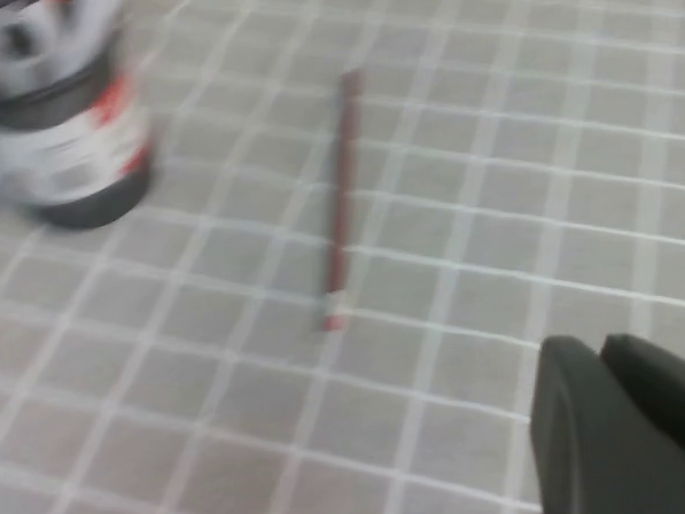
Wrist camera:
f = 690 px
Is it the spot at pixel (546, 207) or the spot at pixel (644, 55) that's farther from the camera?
the spot at pixel (644, 55)

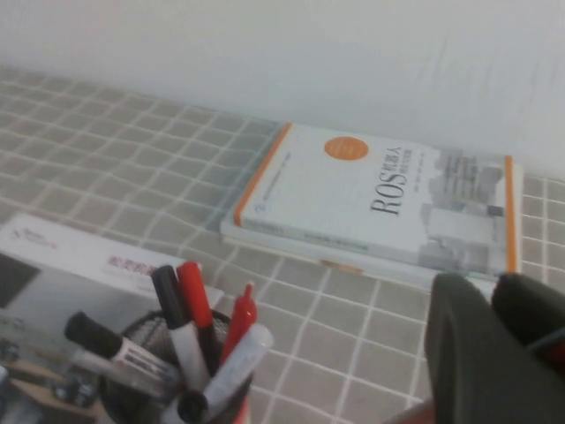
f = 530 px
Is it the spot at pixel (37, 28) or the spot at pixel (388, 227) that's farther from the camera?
the spot at pixel (37, 28)

